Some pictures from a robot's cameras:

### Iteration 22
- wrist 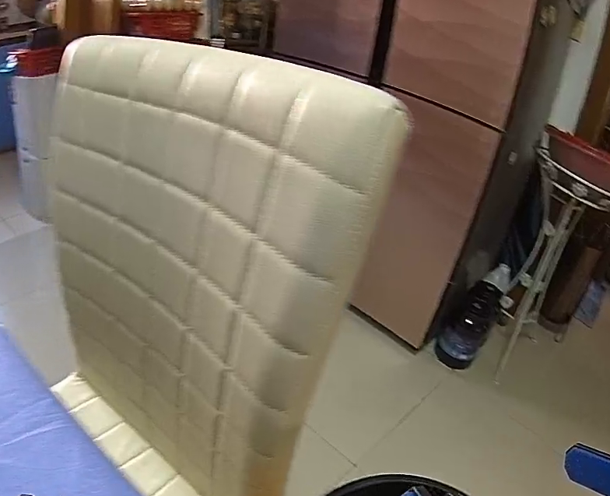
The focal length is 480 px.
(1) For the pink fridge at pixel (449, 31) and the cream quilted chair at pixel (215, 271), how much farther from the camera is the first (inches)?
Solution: Approx. 31.6 inches.
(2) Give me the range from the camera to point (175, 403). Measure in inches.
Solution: Approx. 19.4 inches.
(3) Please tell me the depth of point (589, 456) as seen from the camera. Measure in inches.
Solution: Approx. 7.0 inches.

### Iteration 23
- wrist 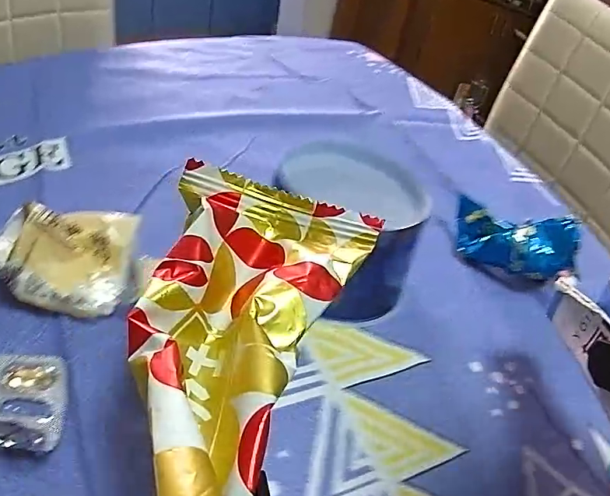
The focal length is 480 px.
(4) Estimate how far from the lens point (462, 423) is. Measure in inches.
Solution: Approx. 7.6 inches.
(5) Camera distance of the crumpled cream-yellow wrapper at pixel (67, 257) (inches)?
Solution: Approx. 7.4 inches.
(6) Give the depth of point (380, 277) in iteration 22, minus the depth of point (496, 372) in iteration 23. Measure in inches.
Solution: 54.5 inches.

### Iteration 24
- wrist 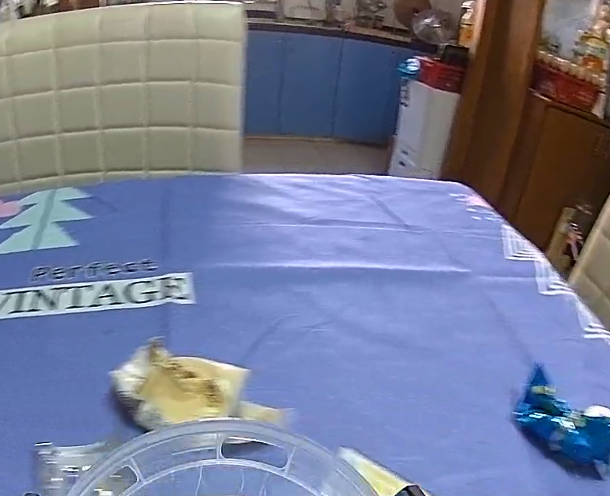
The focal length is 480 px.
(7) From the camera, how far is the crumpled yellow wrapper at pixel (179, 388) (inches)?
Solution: Approx. 9.4 inches.
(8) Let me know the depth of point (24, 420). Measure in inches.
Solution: Approx. 8.9 inches.
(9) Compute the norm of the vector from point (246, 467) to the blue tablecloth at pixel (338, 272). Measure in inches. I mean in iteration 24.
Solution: Approx. 11.3 inches.
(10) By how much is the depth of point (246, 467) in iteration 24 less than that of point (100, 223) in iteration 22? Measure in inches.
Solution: 14.6 inches.
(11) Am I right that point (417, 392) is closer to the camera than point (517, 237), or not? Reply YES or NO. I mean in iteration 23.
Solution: YES.
